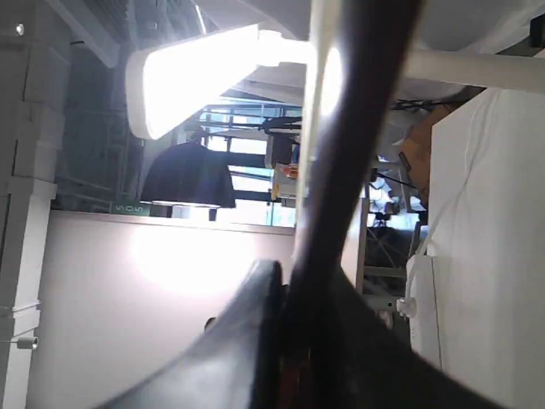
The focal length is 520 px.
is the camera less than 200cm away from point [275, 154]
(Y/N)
N

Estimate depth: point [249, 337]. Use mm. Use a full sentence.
The z-distance from the camera to point [249, 337] is 83mm.

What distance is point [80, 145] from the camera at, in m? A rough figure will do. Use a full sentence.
Along the camera's viewing axis, point [80, 145] is 5.33m out.

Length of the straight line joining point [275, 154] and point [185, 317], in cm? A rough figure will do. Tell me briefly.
Straight-line distance, point [275, 154] to point [185, 317]: 177cm.

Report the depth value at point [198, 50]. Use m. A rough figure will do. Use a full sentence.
The distance from the camera to point [198, 50] is 0.31m.

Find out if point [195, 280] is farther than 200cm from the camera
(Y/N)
Y

